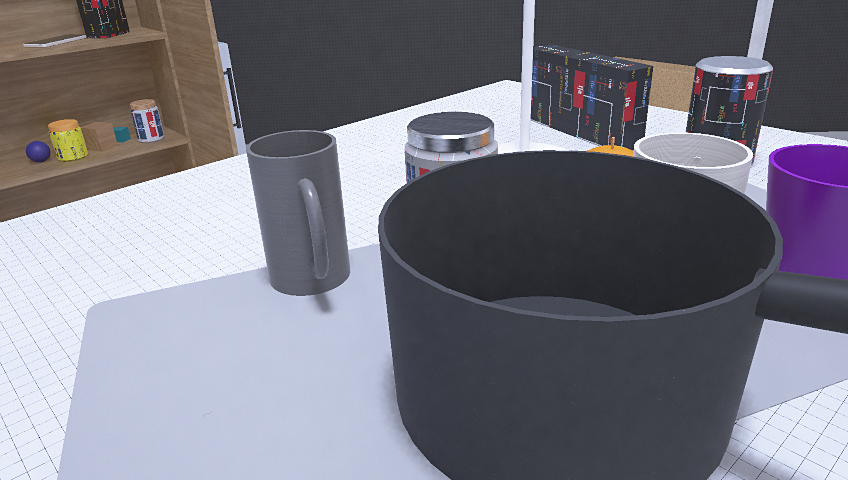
Is the surface at (630, 343) nearer the camera than the pot at (581, 261) is? Format: JSON -> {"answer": true}
distance camera the box at (590, 95)
Answer in cm. Format: JSON -> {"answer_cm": 75.9}
How far does the surface at (423, 255) lie from the point of view of this shot in cm? Format: JSON -> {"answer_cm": 40.2}
